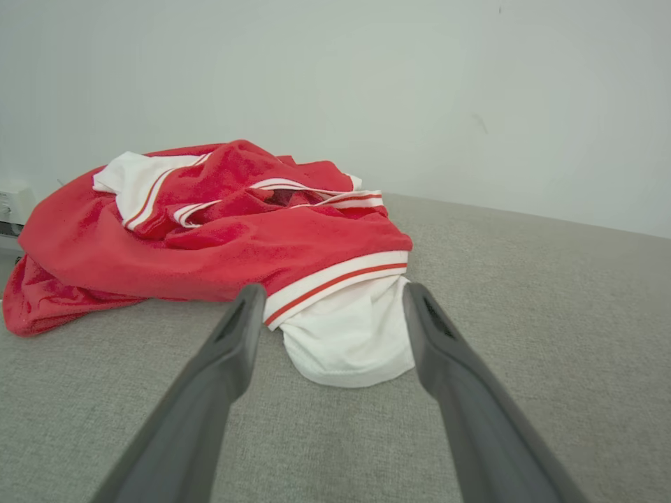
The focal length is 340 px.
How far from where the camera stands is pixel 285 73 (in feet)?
1.948

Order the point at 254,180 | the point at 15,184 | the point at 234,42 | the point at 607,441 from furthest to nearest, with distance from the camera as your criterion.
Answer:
1. the point at 15,184
2. the point at 234,42
3. the point at 254,180
4. the point at 607,441

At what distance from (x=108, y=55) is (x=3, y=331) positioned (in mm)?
614

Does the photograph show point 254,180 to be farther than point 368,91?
No

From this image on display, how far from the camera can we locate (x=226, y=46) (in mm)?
583

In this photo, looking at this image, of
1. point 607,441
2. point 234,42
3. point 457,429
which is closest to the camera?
point 457,429

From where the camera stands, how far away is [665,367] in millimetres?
232

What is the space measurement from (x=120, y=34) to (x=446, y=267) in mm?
703

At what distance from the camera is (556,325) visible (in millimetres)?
257

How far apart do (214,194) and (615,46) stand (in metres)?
0.645

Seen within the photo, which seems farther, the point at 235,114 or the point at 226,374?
the point at 235,114

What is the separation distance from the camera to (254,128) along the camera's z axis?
2.155 ft

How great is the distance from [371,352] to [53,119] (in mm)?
879

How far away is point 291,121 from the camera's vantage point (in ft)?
2.097

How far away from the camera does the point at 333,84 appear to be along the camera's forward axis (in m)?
0.593

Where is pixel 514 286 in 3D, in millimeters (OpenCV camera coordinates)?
(150, 29, 291)

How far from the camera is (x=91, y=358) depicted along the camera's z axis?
208 mm

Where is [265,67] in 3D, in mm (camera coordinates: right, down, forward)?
(-124, -327, 593)

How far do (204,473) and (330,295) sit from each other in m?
0.160

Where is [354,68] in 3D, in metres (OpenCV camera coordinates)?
(0.033, -0.313, 0.575)

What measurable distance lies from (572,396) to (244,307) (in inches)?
8.60

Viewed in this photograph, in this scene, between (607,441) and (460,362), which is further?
(607,441)

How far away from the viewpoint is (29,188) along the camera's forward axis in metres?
0.816
